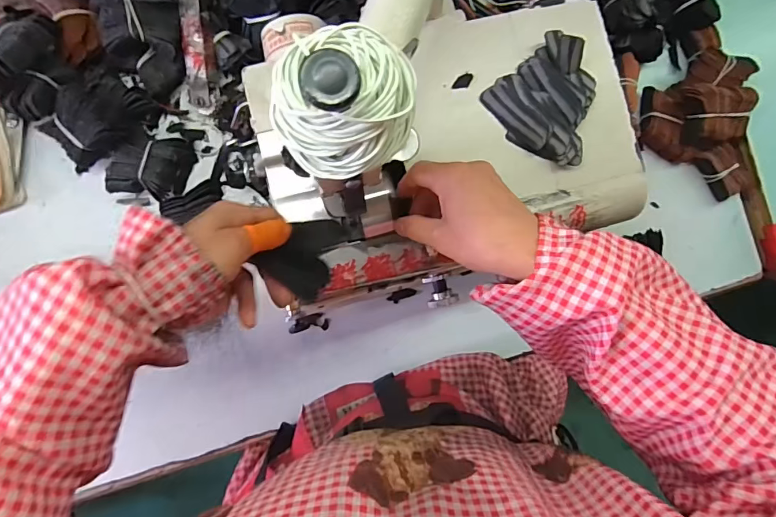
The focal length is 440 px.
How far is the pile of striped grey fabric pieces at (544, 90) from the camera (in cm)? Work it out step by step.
Edge pixels: (559, 30), (559, 166)
True span: about 12.3 cm
Span in the image = 166 - 30 = 136 px
Depth = focal length * true span / span in the image = 440 * 12.3 / 136 = 39.8 cm
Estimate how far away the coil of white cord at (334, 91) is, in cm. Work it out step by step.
Edge pixels: (340, 23), (340, 180)
True span: about 7.3 cm
Span in the image = 180 - 23 = 157 px
Depth = focal length * true span / span in the image = 440 * 7.3 / 157 = 20.5 cm
